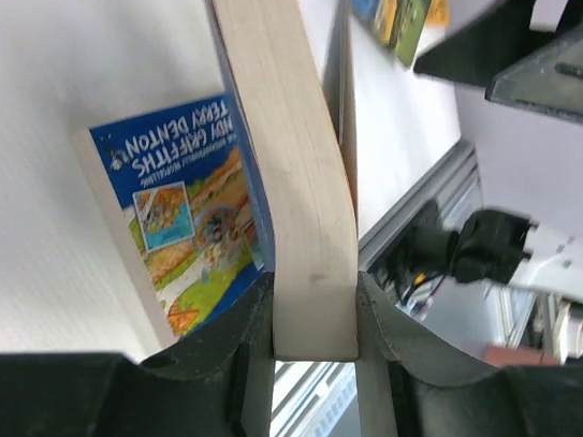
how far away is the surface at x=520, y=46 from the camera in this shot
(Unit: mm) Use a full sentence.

Relative to the camera, the surface at x=520, y=46 sits at a depth of 300 mm.

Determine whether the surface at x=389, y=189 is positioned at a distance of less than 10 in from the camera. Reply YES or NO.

NO.

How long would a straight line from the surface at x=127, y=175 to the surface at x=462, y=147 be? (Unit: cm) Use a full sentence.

The surface at x=127, y=175 and the surface at x=462, y=147 are 65.1 cm apart.

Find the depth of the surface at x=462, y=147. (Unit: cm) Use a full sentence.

Along the camera's viewing axis, the surface at x=462, y=147 is 75.2 cm out.

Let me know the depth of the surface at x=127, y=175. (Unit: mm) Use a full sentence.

The depth of the surface at x=127, y=175 is 258 mm.

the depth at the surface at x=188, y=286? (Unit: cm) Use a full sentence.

The depth of the surface at x=188, y=286 is 29.2 cm.

